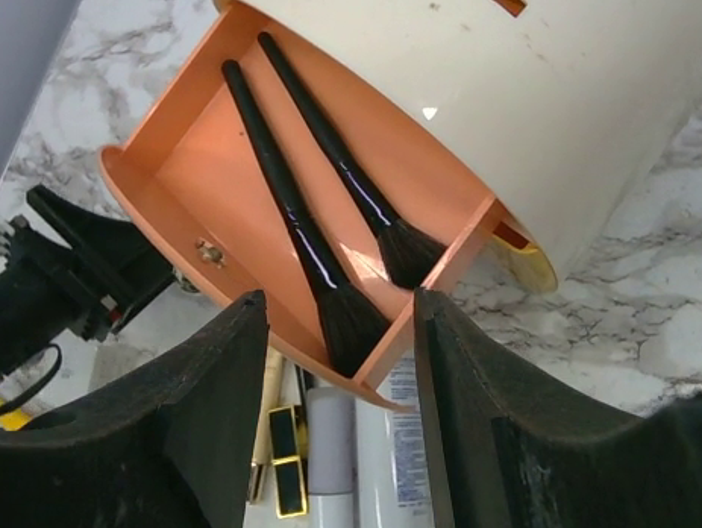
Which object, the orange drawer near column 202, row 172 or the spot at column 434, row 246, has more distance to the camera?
the orange drawer near column 202, row 172

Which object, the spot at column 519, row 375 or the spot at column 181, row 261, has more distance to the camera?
the spot at column 181, row 261

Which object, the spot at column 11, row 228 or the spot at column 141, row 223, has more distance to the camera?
the spot at column 11, row 228

